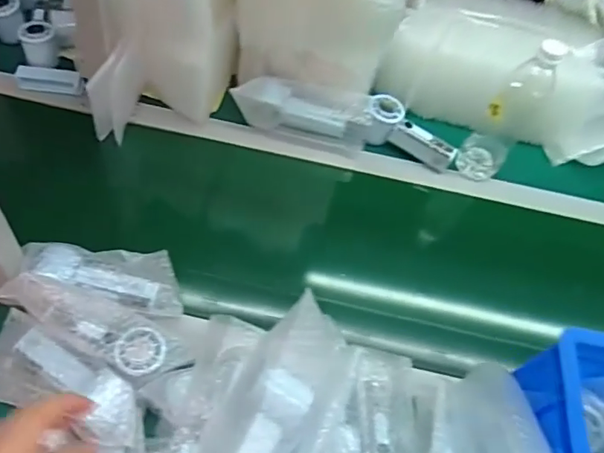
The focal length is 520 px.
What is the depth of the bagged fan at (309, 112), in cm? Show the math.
Opposite edges: (231, 96), (371, 123)
Physical size: about 22.5 cm
Size in pixels = sqrt((371 - 231)^2 + (123 - 96)^2) = 143 px
Depth = focal length * physical size / size in pixels = 520 * 22.5 / 143 = 81.8 cm
